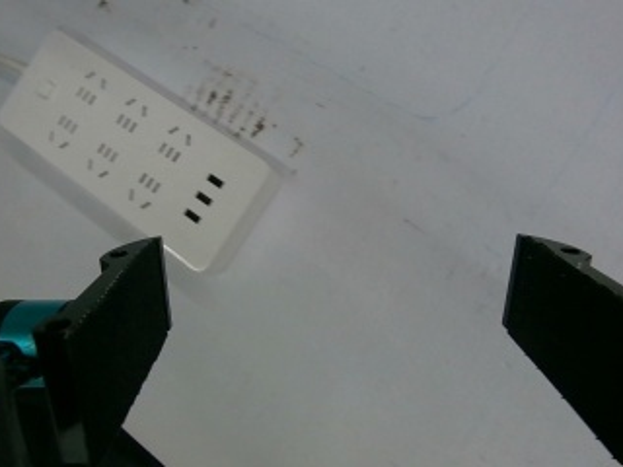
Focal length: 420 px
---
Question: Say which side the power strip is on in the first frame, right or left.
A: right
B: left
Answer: B

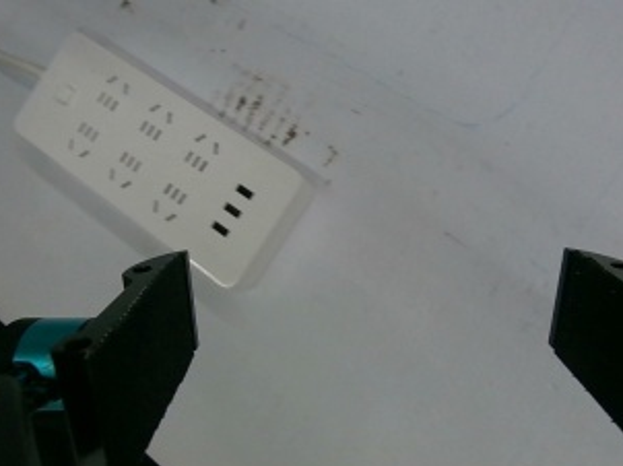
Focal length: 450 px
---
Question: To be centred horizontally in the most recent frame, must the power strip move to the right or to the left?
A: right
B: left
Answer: A

